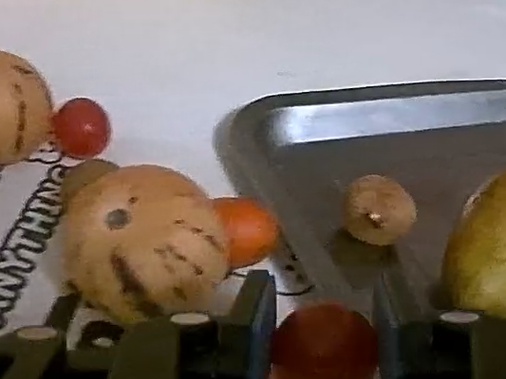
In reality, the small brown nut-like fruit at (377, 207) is 2.7 centimetres wide.
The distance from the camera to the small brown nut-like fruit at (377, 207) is 25.9 centimetres.
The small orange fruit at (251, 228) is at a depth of 23.4 centimetres.
